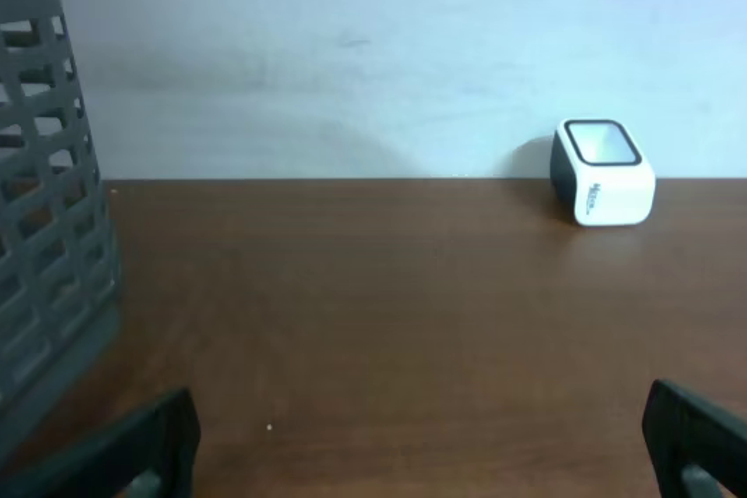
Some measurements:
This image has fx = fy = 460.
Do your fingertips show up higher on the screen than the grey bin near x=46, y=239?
No.
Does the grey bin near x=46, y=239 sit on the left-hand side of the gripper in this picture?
Yes.
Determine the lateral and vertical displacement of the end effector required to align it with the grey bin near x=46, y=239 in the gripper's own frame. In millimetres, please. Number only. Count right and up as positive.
[-216, -36]
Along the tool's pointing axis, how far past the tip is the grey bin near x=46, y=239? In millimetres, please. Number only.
161
